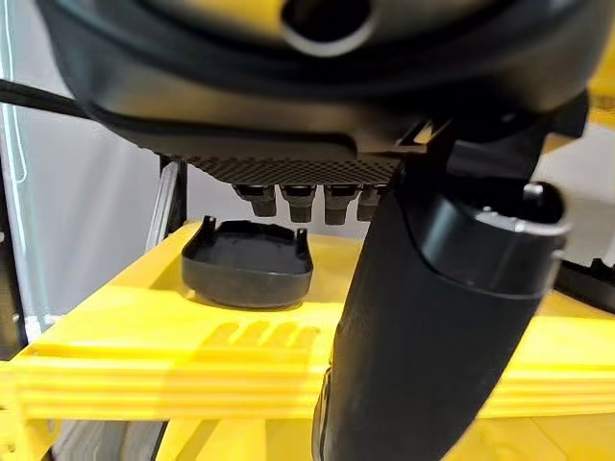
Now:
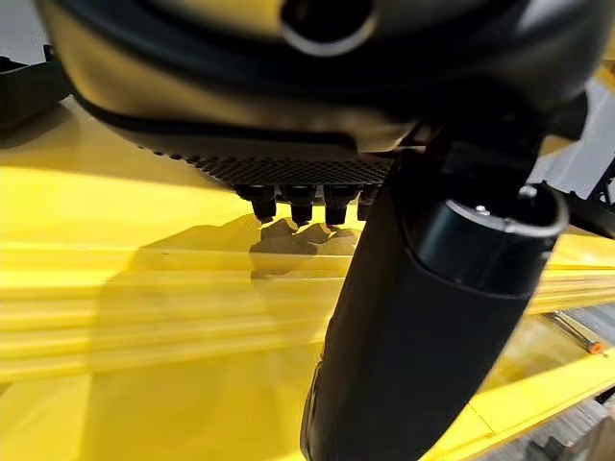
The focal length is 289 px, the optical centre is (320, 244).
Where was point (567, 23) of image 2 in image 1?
on the gripper
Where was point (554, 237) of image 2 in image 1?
on the gripper
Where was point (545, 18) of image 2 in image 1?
on the gripper
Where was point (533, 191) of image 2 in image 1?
on the gripper
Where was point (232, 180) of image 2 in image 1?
on the gripper
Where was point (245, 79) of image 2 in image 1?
on the gripper
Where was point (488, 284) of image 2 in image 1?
on the gripper
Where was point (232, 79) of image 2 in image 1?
on the gripper
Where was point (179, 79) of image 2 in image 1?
on the gripper
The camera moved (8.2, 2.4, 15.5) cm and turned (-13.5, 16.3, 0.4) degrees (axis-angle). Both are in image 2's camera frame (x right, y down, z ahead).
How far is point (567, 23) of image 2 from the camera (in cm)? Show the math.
In image 1: it moves with the camera, so can't triangulate
Depth ≈ 4.0 cm
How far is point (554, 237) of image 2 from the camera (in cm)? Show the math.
In image 1: it moves with the camera, so can't triangulate
Depth ≈ 5.0 cm
